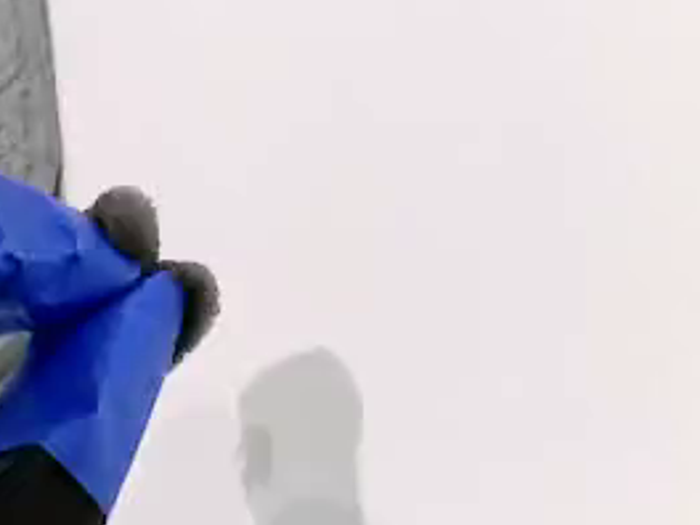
Need to know if point (669, 94) is further from the camera than point (303, 491). Reply YES or NO.
Answer:
NO
Need to know if point (308, 213) is further from the camera than point (579, 346). Reply YES or NO.
Answer:
YES
Need to know if point (369, 11) is further from the camera than point (672, 192). Reply YES or NO.
Answer:
YES
How far is point (446, 72) from where the picture was taken in cm? Digits only.
Answer:
14.5
How far is point (446, 72) to point (369, 11) in cm? Digits only.
Answer:
1.7
